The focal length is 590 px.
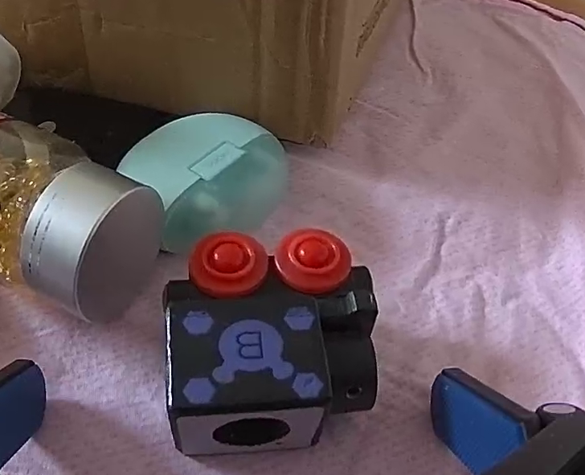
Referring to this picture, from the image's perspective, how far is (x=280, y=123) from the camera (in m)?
0.205

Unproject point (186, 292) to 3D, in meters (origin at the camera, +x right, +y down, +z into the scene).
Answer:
(-0.025, 0.013, 0.139)

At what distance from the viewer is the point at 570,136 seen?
0.776ft

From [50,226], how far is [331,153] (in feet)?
0.376

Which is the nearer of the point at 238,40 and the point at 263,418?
the point at 263,418

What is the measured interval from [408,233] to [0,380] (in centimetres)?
13.2

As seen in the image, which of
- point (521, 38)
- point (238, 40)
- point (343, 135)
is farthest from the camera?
point (521, 38)

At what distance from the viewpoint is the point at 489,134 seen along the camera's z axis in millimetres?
237

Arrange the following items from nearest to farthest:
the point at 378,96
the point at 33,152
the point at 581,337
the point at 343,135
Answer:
1. the point at 33,152
2. the point at 581,337
3. the point at 343,135
4. the point at 378,96

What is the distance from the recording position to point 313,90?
0.192m

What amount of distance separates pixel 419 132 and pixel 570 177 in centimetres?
6.4

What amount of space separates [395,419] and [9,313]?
0.111 meters

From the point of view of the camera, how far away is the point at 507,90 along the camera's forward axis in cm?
26.4

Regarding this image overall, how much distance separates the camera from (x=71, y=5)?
195 mm

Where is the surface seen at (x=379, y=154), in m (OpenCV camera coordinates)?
(0.033, -0.031, 0.222)

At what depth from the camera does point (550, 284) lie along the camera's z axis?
0.181m

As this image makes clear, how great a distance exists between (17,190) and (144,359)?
0.056 m

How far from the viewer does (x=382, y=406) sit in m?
0.150

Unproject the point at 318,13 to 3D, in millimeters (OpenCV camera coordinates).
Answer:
(9, -68, 172)

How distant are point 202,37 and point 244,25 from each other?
17 mm

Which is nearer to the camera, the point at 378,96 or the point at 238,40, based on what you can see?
the point at 238,40

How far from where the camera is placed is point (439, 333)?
16.7 centimetres

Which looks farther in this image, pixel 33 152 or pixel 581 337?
pixel 581 337
